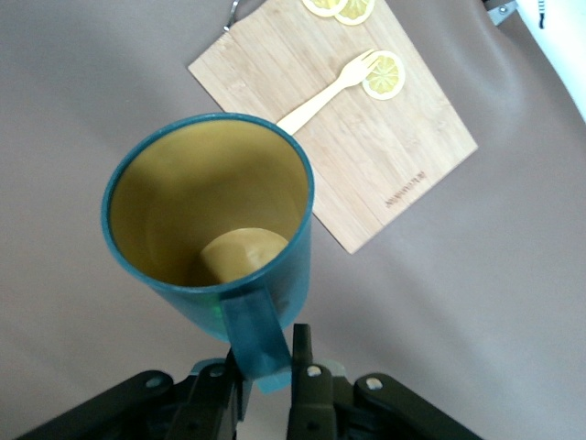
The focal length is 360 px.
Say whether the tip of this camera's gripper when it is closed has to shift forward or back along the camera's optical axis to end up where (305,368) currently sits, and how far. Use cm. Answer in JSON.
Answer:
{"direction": "back", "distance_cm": 4.2}

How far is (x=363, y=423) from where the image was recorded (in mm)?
107

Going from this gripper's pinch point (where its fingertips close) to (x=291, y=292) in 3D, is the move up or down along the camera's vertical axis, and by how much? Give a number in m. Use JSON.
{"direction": "up", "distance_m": 0.033}

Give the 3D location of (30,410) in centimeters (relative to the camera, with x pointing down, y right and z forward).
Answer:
(28.0, -39.9, 53.1)

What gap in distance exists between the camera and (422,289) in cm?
56.9

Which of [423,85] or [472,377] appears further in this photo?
[472,377]

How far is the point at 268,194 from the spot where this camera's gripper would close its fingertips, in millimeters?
82

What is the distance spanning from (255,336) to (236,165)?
8.9 cm

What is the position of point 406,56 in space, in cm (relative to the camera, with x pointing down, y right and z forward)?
(-21.7, 14.4, 45.8)

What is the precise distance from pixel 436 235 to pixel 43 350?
60.7 centimetres

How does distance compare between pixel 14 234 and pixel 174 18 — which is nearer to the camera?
pixel 174 18

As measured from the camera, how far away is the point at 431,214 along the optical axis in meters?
0.54

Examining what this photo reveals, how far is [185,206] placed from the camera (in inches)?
7.21

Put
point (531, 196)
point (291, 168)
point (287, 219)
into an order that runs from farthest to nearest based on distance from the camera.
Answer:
1. point (531, 196)
2. point (287, 219)
3. point (291, 168)

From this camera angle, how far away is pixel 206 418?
0.288ft

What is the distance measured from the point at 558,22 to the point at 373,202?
1.127 ft

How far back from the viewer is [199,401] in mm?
97

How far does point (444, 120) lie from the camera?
489 mm

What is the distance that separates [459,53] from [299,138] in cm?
24.7

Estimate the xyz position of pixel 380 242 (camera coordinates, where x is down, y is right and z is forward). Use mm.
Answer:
(28, 128, 536)

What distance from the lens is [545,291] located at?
60.8 centimetres

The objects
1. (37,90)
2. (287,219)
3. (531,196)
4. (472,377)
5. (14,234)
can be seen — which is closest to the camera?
(287,219)

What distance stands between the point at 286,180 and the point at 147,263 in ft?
0.24

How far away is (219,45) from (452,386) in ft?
2.17

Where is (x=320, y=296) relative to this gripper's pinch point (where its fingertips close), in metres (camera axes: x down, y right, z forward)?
(0.050, 0.048, 0.386)

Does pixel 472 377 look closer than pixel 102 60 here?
No

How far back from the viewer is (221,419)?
3.49 inches
